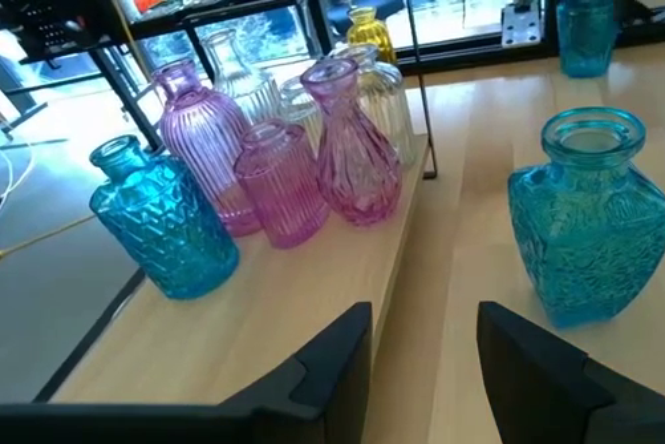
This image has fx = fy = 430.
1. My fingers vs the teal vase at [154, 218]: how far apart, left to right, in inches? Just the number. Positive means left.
6.0
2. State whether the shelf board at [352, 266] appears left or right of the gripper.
left
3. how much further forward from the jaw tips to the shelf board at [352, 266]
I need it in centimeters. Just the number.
17.4
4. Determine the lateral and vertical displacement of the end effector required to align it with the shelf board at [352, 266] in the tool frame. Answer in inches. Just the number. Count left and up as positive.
(1.3, -2.3)
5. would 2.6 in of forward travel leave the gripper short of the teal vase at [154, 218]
yes
